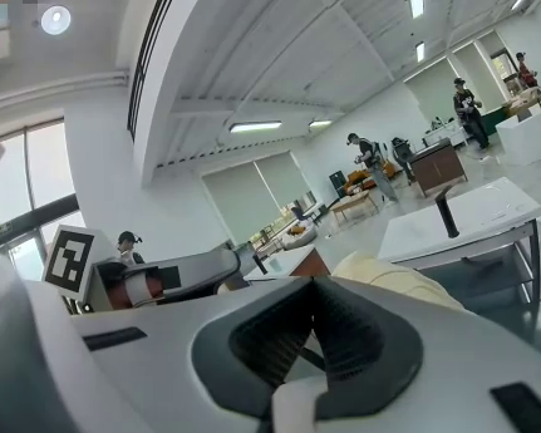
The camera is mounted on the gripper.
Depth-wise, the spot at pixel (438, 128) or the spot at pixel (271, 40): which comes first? The spot at pixel (271, 40).
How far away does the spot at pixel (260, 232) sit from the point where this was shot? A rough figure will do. 4.8 metres.
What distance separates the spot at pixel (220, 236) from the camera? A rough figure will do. 4.1 metres.
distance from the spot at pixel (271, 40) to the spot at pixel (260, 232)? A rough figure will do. 4.0 metres.
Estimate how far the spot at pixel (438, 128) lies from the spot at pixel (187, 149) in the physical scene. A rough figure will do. 5.8 metres.
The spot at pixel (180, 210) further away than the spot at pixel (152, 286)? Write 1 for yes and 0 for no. 1
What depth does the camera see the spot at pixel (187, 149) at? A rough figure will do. 3.5 metres.
